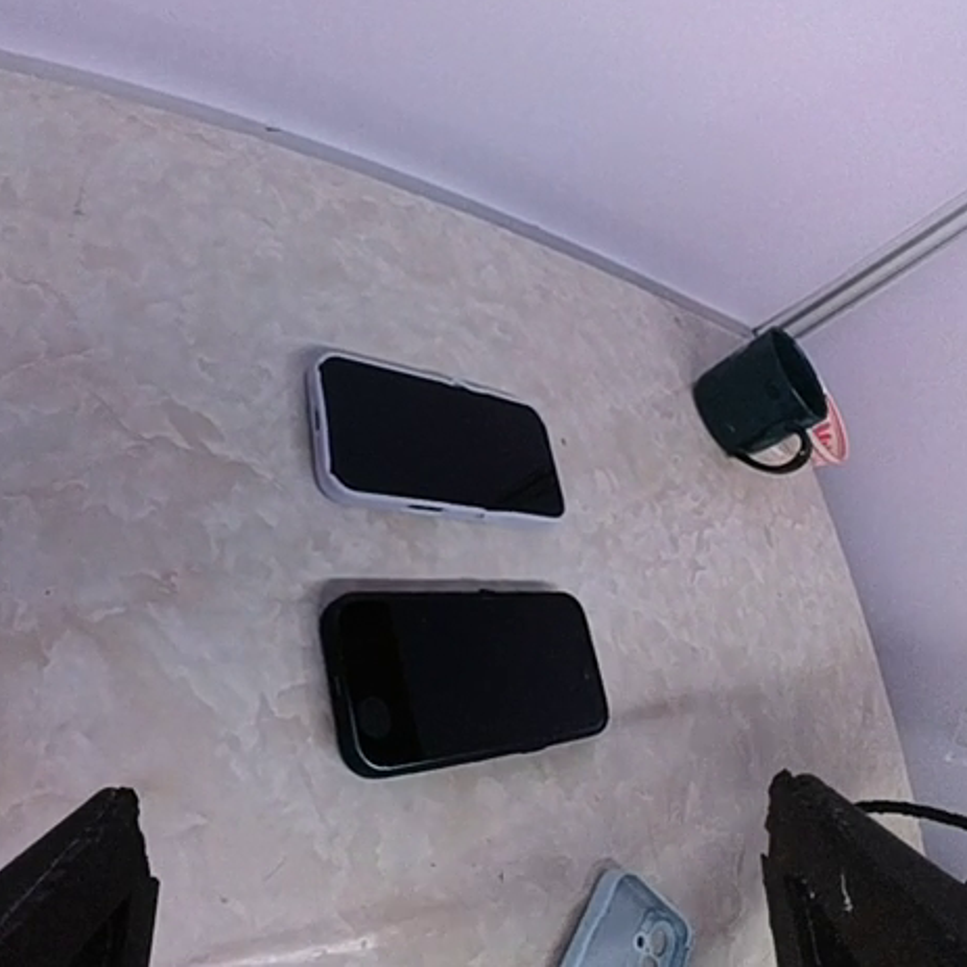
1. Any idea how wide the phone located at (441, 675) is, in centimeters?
~7.5 cm.
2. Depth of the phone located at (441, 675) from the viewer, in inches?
~11.9 in.
